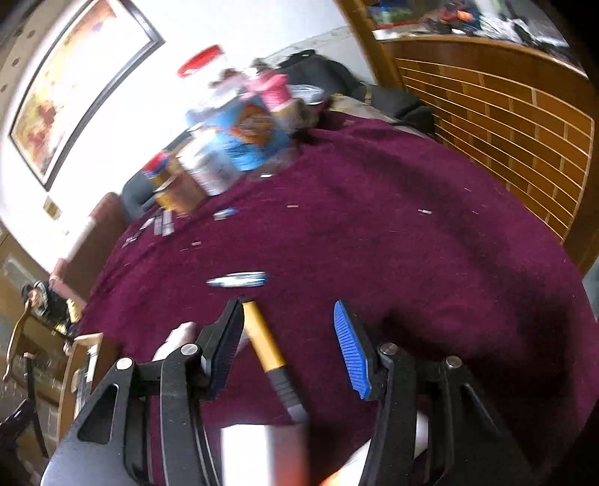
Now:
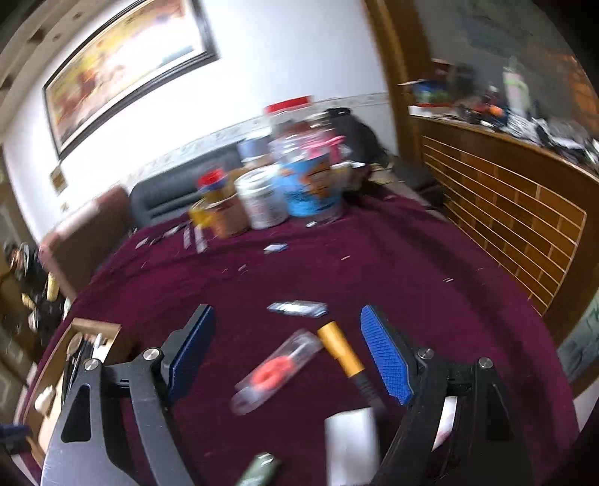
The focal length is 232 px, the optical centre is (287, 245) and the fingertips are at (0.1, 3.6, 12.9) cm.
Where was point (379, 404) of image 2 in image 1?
[300, 411]
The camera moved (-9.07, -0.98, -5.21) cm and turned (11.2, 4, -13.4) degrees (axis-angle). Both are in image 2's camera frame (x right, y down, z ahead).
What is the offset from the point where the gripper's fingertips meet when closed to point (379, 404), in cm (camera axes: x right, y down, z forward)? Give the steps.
Same point in image 1: (300, 411)
Lens distortion: too large to triangulate
Depth ≈ 15.0 cm
Right of the camera ≈ 7.7 cm
Down from the camera ≈ 13.4 cm
From the fingertips = (right, down, depth) − fingertips = (7.7, 13.4, 15.0) − (0.1, 3.6, 12.9) = (7.6, 9.8, 2.1) cm
Between the fingers? no
